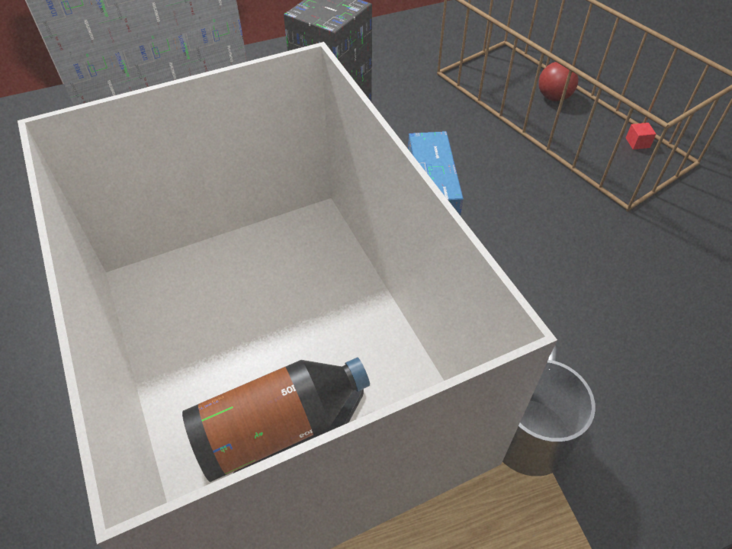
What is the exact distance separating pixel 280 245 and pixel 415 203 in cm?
25.6

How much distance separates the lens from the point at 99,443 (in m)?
0.389

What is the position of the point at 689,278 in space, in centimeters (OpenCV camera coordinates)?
(38.0, 0.5, 71.8)

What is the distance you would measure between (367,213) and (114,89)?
31.4cm

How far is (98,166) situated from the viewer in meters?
0.616

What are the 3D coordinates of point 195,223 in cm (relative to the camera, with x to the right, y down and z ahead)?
(-20.3, -6.0, 72.7)

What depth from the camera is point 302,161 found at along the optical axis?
2.392 feet

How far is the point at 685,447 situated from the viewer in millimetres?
590

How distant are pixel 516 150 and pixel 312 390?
0.496m

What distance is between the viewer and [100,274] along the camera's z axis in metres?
0.669

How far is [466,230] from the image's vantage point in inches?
18.40

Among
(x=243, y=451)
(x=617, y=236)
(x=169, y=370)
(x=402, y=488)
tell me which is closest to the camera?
(x=402, y=488)

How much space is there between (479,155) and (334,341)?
1.190 feet

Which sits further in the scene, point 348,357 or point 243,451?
point 348,357

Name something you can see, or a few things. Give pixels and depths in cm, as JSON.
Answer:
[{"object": "block", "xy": [640, 136], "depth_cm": 84.2}, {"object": "mug", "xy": [551, 417], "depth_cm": 60.4}]

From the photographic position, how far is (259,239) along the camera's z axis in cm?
75.3

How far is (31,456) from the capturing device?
23.11 inches

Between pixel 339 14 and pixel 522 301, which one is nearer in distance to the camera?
pixel 522 301
